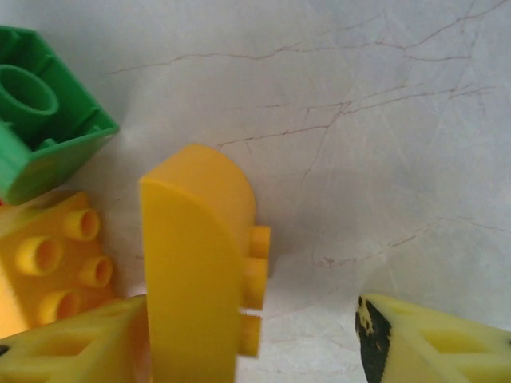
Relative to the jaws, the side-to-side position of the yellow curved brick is 1 cm to the left.
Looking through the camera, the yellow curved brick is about 6 cm away.
